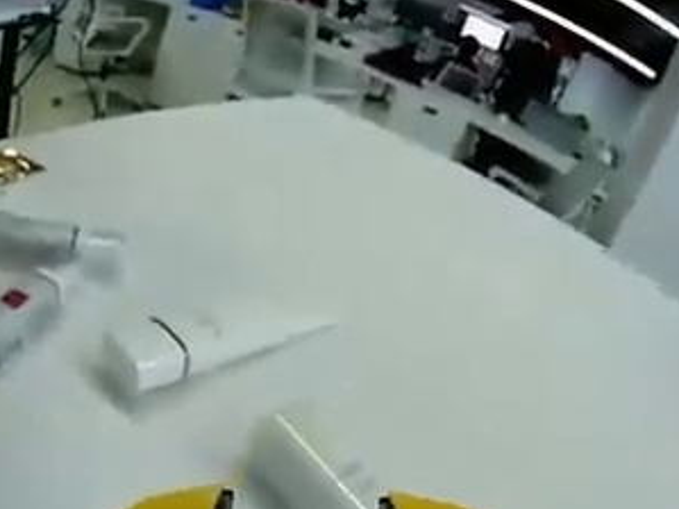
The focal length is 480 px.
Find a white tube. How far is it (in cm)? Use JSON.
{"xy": [153, 353], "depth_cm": 25.9}
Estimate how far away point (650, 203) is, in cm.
222.8
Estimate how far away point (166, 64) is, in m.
2.824
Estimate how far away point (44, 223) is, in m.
0.323
